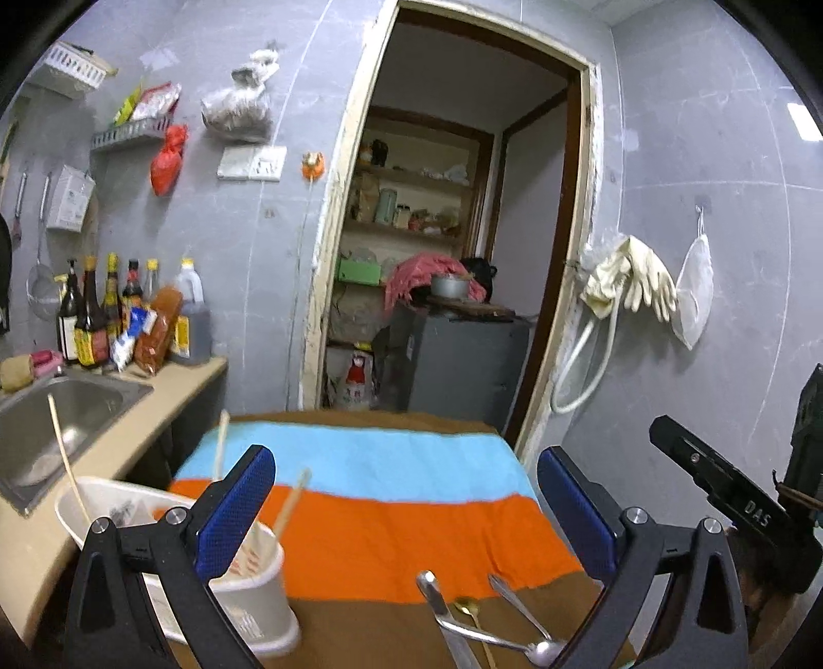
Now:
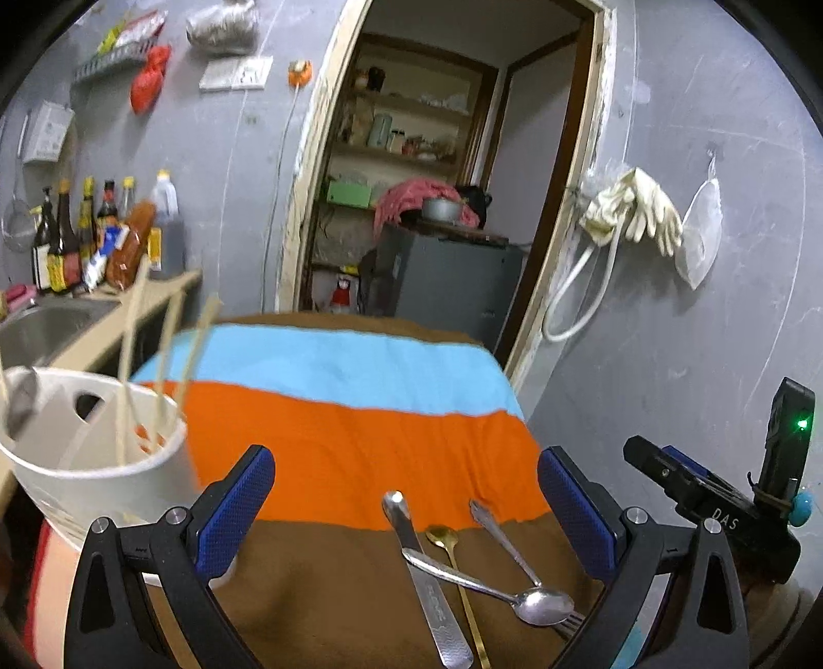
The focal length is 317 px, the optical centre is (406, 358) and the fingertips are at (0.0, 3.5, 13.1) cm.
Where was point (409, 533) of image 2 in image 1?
[441, 604]
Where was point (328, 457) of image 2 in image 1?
[368, 547]
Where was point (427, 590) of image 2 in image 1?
[458, 647]
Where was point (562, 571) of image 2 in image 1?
[568, 624]
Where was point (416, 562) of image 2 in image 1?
[447, 625]
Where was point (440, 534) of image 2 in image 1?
[465, 603]
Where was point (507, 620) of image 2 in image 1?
[521, 665]
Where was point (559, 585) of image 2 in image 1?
[565, 635]
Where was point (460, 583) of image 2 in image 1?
[484, 640]
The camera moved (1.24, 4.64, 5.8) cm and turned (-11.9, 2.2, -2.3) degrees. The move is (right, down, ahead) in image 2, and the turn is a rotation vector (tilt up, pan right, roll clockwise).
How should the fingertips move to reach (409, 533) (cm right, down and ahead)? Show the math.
Same point in image 1: (441, 604)
Lens distortion: too large to triangulate
Depth by eye ≈ 22.7 cm
Right of the camera ≈ 0.2 cm
Down from the camera ≈ 14.0 cm
From the fingertips = (right, down, depth) - fingertips = (0.2, 14.0, 22.7) - (0.0, 3.5, 13.1) = (0.2, 10.5, 9.6) cm
If I closed now, would that point be between the fingertips? no
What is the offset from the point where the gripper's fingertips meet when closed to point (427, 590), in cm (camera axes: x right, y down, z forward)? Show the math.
Same point in image 1: (458, 647)
Lens distortion: too large to triangulate
Depth by eye ≈ 18.2 cm
Right of the camera ≈ 1.5 cm
Down from the camera ≈ 16.5 cm
From the fingertips = (right, down, depth) - fingertips = (1.5, 16.5, 18.2) - (0.0, 3.5, 13.1) = (1.5, 13.0, 5.1) cm
If I closed now, would that point be between the fingertips? no
